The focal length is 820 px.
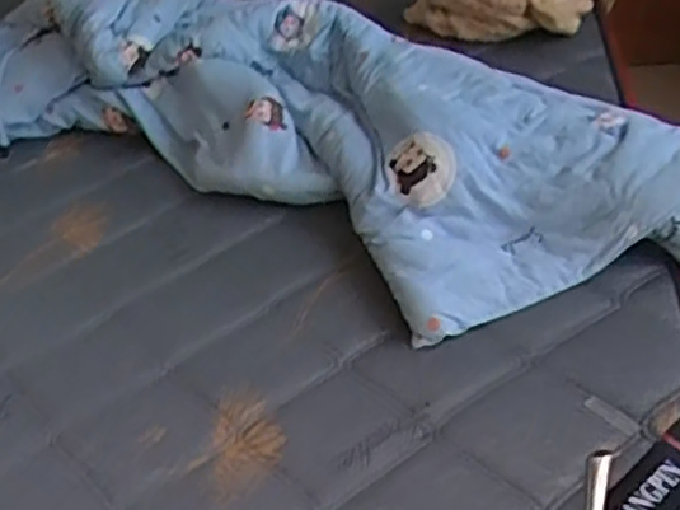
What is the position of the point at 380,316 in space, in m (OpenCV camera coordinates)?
(0.060, 0.090, 1.206)

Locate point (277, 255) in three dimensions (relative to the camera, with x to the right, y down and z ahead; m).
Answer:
(-0.103, 0.000, 1.358)

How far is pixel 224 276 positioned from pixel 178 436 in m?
0.338

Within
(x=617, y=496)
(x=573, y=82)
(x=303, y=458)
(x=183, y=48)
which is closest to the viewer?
(x=617, y=496)

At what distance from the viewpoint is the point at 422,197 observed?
1332mm

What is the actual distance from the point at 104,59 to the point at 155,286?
1.793 ft

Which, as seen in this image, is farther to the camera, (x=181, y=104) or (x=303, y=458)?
(x=181, y=104)

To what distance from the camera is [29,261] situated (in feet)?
4.652

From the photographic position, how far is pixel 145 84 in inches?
65.62

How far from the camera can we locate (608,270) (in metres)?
1.216

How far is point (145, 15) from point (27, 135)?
0.350 m

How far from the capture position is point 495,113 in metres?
1.391

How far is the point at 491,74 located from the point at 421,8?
421 millimetres

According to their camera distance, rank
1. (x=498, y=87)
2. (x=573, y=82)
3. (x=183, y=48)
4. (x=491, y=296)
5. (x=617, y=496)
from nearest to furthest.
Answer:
(x=617, y=496), (x=491, y=296), (x=498, y=87), (x=183, y=48), (x=573, y=82)

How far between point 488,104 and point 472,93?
1.86 inches

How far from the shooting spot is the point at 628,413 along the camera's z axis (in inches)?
40.96

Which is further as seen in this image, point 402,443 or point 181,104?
point 181,104

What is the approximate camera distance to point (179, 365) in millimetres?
1182

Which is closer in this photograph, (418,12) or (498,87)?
(498,87)

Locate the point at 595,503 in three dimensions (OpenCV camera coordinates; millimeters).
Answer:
(239, 231, 770)

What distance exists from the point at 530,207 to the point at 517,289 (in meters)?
0.160

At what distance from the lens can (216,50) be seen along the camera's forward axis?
1.657 m

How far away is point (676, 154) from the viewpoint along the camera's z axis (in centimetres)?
121.7
